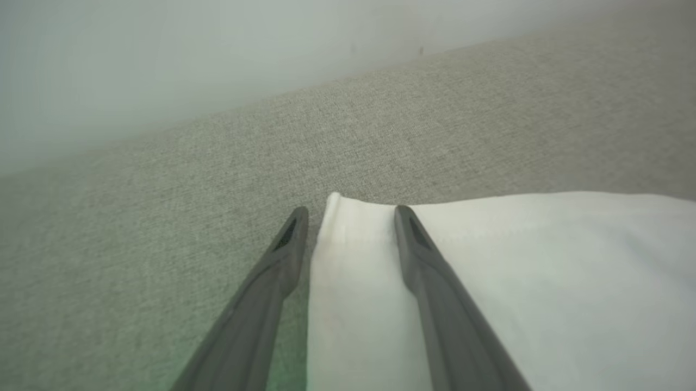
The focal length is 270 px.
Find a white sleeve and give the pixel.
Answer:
(490,271)

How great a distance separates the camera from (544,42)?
0.175 metres

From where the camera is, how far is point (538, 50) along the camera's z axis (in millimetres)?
170
